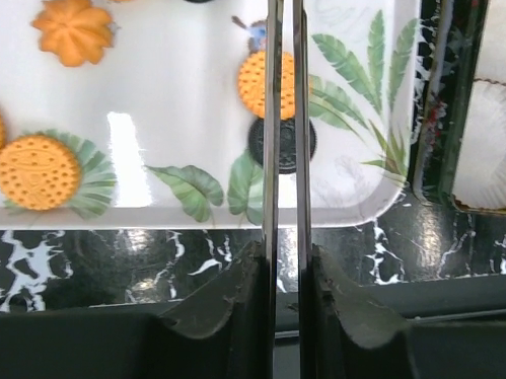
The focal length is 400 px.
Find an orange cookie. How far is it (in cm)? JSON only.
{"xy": [37, 169], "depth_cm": 24.3}
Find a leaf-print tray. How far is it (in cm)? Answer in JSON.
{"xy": [154, 122], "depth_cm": 26.1}
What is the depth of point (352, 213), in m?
0.291
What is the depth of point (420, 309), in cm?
33.4
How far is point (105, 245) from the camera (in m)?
0.275
